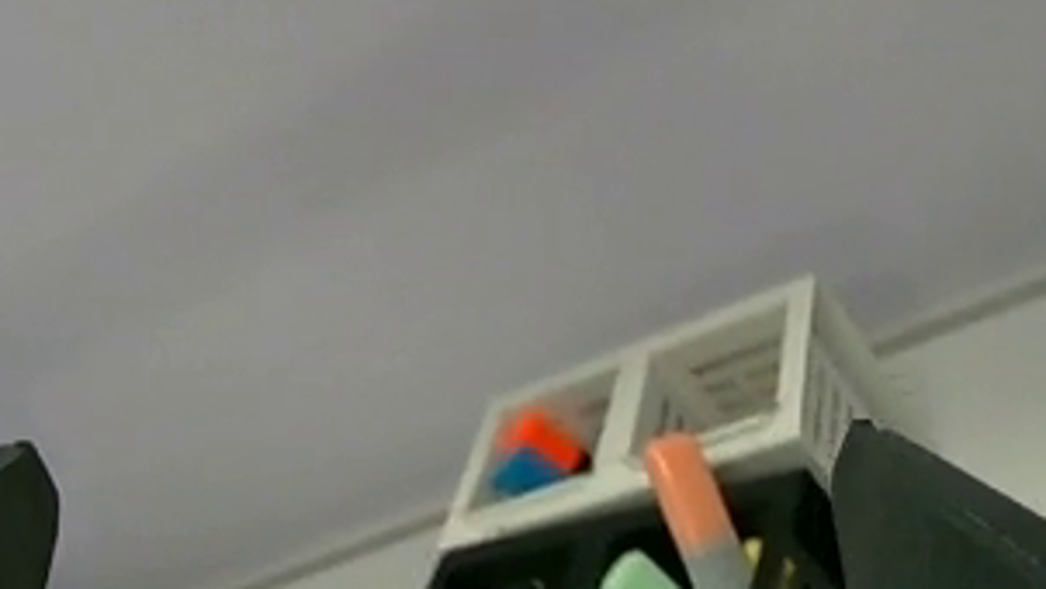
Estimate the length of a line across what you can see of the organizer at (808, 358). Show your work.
Real size ≈ 21.1 cm
Opposite edges: (444, 526), (872, 354)
Apparent size = √((872 - 444)² + (526 - 354)²) = 461 px
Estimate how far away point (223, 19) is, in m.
0.78
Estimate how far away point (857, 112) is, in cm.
71.8
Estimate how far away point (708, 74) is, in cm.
72.6
